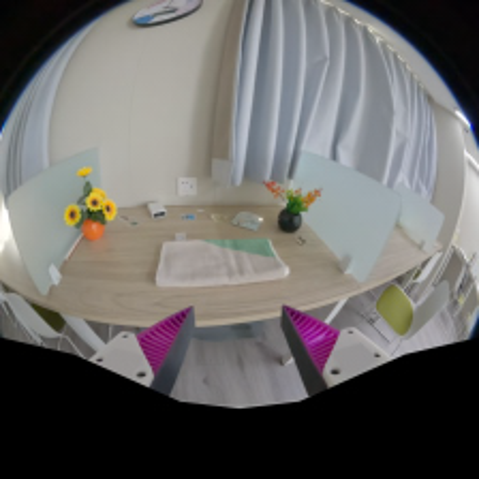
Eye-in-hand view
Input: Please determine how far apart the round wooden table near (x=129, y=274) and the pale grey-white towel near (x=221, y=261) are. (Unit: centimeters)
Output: Looks like 27.2cm.
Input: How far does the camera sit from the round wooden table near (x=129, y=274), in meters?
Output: 0.455m, roughly.
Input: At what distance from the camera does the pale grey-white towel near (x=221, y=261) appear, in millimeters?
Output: It's about 531mm away.
